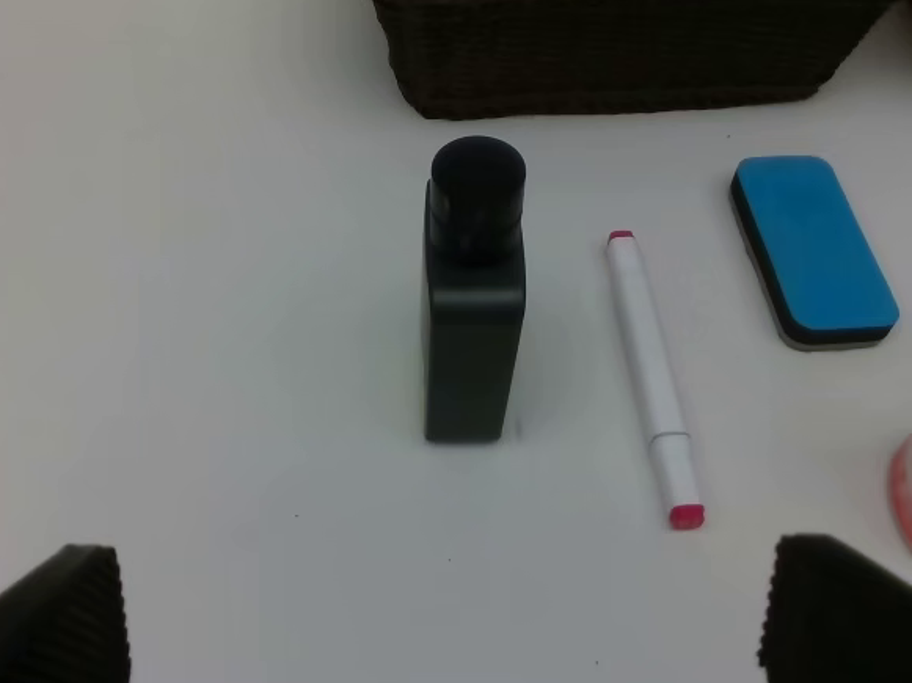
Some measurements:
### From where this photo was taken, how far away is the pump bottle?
333 millimetres or so.

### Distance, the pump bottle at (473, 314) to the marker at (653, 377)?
Around 124 millimetres.

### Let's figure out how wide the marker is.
17 millimetres wide.

